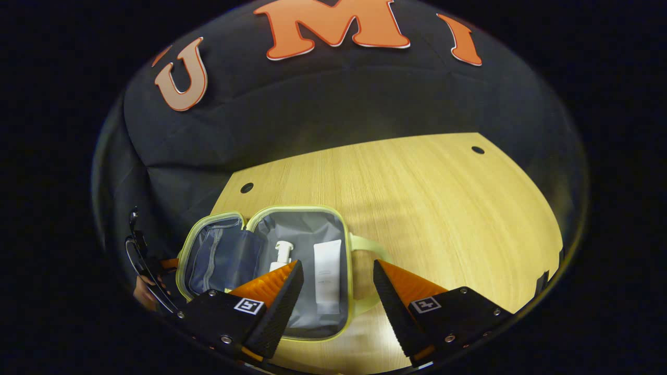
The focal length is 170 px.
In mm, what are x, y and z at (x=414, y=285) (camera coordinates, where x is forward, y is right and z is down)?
(88, 54, 73)

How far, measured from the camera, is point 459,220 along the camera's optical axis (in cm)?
29.2

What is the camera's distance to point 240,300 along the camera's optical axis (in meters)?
0.062

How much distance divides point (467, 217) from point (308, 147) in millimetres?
513

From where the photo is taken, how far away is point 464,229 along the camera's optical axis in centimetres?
27.2

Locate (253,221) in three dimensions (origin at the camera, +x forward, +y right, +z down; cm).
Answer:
(31.0, -17.1, 6.9)

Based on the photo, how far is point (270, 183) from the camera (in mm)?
496

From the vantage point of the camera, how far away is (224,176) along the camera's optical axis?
0.569m

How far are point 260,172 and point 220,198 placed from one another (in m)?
0.193

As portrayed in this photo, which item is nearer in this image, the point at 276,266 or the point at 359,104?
the point at 276,266

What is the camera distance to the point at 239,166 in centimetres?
54.7

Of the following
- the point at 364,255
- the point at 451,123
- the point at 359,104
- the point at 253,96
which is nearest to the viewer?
the point at 364,255

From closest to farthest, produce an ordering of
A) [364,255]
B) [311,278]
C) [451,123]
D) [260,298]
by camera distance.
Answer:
[260,298] → [311,278] → [364,255] → [451,123]

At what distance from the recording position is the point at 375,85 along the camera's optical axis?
336mm

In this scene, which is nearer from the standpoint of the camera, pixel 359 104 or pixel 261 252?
pixel 261 252

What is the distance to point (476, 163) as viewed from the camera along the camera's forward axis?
39.1 centimetres

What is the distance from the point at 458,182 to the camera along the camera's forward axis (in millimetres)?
363

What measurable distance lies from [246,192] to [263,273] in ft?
1.068

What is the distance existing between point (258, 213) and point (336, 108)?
1.176ft

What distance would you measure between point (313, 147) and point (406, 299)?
20.89 inches

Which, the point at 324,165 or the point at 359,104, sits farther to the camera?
the point at 324,165

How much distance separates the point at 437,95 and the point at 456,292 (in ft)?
1.765

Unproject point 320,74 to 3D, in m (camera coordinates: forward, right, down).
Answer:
(0.299, -0.038, -0.318)
